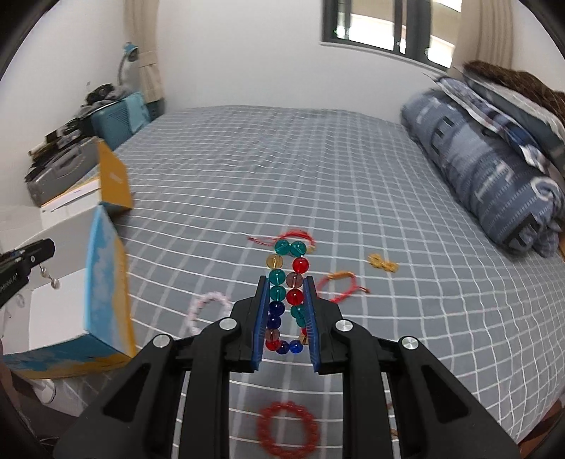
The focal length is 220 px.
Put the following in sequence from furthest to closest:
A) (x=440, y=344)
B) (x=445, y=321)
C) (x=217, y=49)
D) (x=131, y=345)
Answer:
(x=217, y=49), (x=445, y=321), (x=440, y=344), (x=131, y=345)

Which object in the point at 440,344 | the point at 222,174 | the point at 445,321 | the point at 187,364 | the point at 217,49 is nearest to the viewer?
the point at 187,364

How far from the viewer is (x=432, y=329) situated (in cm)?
25.5

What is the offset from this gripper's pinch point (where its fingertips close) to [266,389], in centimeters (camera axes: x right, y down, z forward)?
(-2.8, 15.2, 7.7)

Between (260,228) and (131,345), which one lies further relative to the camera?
(260,228)

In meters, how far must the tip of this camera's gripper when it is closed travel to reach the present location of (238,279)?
0.215

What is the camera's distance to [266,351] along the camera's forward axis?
244mm

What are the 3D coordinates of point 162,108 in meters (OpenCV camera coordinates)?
(-0.833, -0.807, 1.096)

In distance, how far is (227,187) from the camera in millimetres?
541

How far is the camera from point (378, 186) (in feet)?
1.914

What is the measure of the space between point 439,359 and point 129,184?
890mm

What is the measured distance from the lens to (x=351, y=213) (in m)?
0.480

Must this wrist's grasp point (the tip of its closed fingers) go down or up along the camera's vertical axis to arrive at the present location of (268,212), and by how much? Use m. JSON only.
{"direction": "up", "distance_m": 0.074}

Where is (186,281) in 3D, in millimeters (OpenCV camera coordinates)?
(-164, 82, 315)

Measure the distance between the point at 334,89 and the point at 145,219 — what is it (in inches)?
40.64

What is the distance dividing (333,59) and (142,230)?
1094mm

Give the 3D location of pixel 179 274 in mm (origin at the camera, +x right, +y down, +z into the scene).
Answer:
(-180, 73, 322)

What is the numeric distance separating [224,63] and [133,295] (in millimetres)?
1194

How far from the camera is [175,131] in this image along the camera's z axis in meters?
0.883

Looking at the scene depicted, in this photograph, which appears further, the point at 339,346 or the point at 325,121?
the point at 325,121

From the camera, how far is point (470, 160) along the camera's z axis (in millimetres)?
458

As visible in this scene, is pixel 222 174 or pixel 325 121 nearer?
pixel 222 174

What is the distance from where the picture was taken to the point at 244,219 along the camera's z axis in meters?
0.443

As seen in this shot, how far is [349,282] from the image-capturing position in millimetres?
328

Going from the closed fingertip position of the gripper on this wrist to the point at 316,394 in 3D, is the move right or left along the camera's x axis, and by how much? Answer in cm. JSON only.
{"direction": "right", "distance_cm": 3.3}

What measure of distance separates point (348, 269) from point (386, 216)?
0.667 ft

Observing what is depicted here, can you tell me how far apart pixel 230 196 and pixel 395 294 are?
413 millimetres
